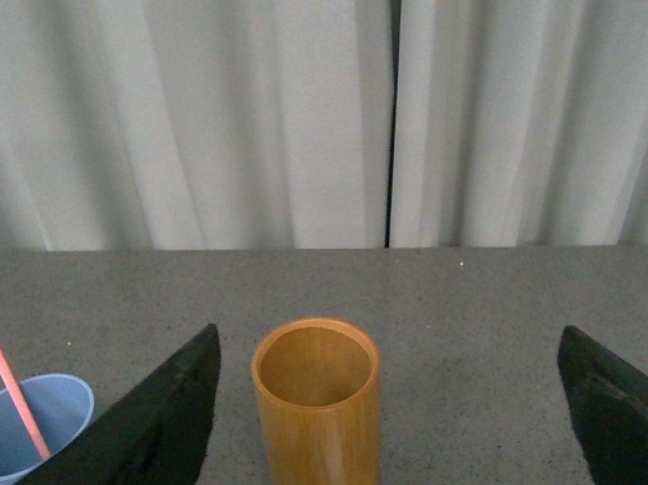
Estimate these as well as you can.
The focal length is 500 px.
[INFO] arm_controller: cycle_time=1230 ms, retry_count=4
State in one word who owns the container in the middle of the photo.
Unknown
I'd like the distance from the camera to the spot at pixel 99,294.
About 598 millimetres.
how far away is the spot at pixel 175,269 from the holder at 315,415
About 399 millimetres.
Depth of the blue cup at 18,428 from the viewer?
About 352 millimetres.
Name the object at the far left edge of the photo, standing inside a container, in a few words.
A thin pinkish-red stick
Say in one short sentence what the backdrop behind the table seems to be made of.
It seems to be made of pale fabric, hanging in folds like a curtain.
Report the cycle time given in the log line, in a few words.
1230 ms
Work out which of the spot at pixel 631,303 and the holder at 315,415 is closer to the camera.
The holder at 315,415.
